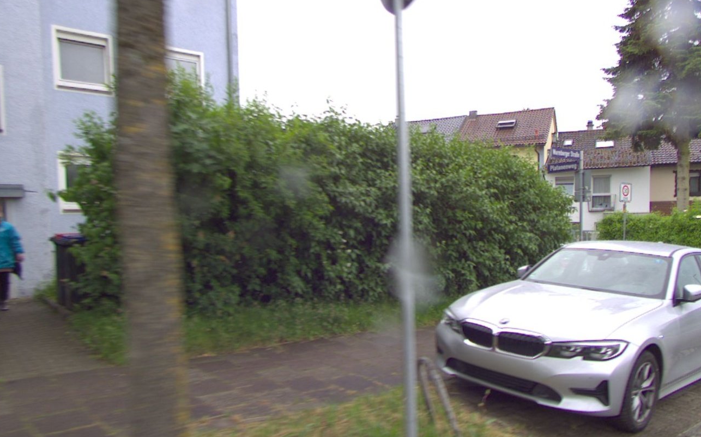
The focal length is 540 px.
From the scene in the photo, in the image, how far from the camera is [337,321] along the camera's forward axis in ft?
24.6

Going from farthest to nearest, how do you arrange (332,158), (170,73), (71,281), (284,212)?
(332,158) → (284,212) → (71,281) → (170,73)

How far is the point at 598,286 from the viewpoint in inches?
209

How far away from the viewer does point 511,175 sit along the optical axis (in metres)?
11.5

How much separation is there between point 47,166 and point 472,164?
900cm

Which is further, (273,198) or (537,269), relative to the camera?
(273,198)

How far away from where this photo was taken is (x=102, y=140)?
6.59 m

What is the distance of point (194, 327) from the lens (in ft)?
20.3

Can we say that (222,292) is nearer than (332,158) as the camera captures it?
Yes

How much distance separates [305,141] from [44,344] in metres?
4.05

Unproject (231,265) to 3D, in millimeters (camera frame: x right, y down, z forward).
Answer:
(-1675, 643, 7547)

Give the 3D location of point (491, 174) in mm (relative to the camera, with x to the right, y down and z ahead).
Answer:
(2734, -814, 10624)

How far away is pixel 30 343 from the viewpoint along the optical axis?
610 centimetres

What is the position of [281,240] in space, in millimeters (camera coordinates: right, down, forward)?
(-968, 301, 7528)

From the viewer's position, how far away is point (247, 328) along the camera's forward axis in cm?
643

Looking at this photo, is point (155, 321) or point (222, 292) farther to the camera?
point (222, 292)

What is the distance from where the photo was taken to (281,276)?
7.80 metres

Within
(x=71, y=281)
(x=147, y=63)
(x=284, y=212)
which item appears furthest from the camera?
(x=284, y=212)

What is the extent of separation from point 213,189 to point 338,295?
2927 millimetres

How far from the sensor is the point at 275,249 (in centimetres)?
714

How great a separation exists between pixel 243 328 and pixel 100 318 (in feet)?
5.83

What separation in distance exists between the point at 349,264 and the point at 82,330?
3.87 metres

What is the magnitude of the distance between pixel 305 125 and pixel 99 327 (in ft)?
12.4
